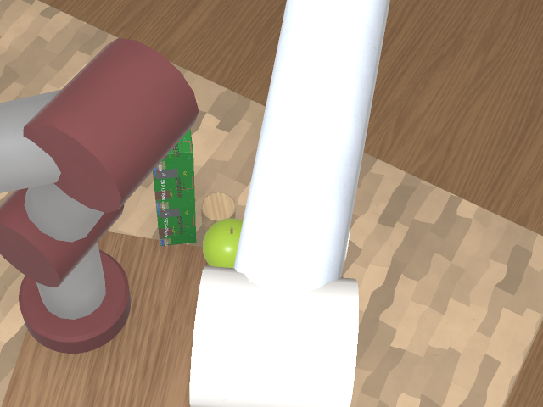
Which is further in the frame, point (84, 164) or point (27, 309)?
point (27, 309)

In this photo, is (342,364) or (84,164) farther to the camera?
(84,164)

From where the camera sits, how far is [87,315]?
0.99 m

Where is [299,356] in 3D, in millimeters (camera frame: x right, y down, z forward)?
(13, 71, 452)

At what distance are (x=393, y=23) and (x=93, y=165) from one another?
1705 millimetres

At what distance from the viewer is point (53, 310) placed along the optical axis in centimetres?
98.4

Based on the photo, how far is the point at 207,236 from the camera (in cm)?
103.8

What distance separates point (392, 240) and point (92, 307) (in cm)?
34.1

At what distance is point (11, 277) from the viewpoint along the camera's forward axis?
1054 millimetres

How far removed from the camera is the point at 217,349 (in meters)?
0.45

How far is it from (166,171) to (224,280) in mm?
504

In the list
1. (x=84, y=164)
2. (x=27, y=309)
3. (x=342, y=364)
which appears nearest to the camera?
(x=342, y=364)

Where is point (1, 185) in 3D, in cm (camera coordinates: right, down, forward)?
(-19.3, -1.3, 70.6)

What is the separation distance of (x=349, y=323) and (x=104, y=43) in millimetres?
861

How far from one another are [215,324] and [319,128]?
108mm

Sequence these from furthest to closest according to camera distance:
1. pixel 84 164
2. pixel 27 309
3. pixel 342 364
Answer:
1. pixel 27 309
2. pixel 84 164
3. pixel 342 364

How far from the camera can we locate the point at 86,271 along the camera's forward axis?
92.8cm

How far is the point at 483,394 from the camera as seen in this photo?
1.00m

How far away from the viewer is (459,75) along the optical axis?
2.19m

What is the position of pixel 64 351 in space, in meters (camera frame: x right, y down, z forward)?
(-0.210, 0.150, 0.999)

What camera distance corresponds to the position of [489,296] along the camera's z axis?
3.506 feet

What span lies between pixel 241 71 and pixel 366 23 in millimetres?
1681
